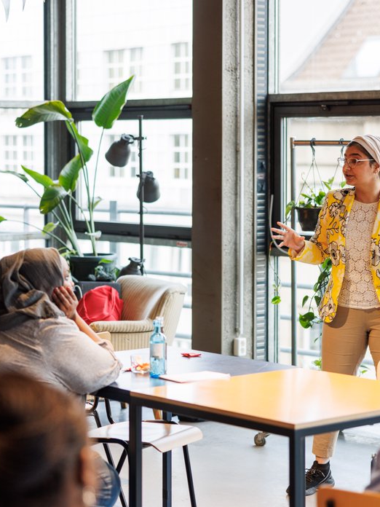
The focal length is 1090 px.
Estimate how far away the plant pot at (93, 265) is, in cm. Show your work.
Endpoints: (69, 269), (117, 269)
Physical size ≈ 33.6 cm
Size in pixels = 117 - 69 = 48 px
Depth = focal length · physical size / size in pixels = 1090 · 33.6 / 48 = 763.0 cm
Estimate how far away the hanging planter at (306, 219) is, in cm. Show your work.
Endpoints: (295, 208), (321, 208)
Physical size ≈ 15.2 cm
Size in pixels = 321 - 295 = 26 px
Depth = focal length · physical size / size in pixels = 1090 · 15.2 / 26 = 637.2 cm
